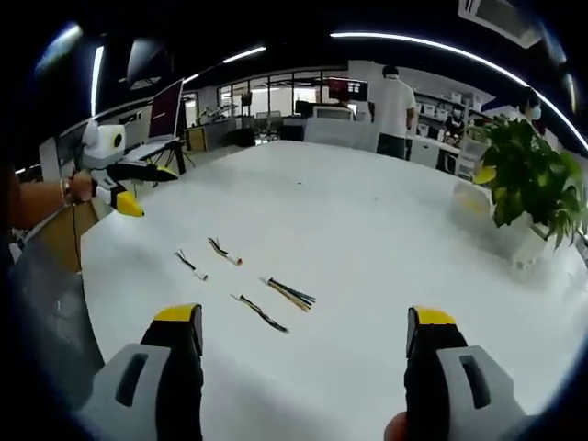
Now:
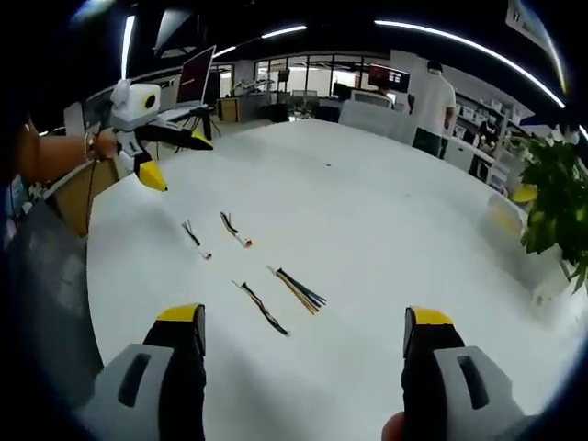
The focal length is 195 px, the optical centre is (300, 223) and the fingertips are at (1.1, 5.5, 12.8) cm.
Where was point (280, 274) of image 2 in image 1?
[272, 283]
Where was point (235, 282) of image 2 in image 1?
[233, 295]
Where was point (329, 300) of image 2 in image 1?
[318, 298]
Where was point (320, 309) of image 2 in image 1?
[311, 306]
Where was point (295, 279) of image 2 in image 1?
[285, 285]
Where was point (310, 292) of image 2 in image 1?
[300, 294]
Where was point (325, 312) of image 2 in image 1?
[317, 309]
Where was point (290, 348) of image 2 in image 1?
[289, 344]
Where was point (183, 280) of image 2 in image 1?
[185, 301]
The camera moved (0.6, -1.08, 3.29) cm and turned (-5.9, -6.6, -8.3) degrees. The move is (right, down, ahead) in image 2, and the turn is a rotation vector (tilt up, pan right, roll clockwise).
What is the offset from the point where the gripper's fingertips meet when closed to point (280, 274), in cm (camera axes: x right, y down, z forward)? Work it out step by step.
Same point in image 1: (272, 283)
Lens distortion: too large to triangulate
Depth by eye ≈ 22.3 cm
Right of the camera ≈ -2.3 cm
Down from the camera ≈ 6.0 cm
From the fingertips = (right, down, depth) - fingertips = (-2.3, 6.0, 22.3) - (1.1, 5.5, 12.8) = (-3.4, 0.5, 9.5) cm
If I closed now, would that point be between the fingertips? no
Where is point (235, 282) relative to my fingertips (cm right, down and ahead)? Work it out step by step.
Same point in image 1: (233, 295)
Lens distortion: too large to triangulate
Depth by eye ≈ 21.2 cm
Right of the camera ≈ -7.6 cm
Down from the camera ≈ 6.9 cm
From the fingertips = (right, down, depth) - fingertips = (-7.6, 6.9, 21.2) - (1.1, 5.5, 12.8) = (-8.7, 1.4, 8.4) cm
If I closed now, would that point be between the fingertips? no
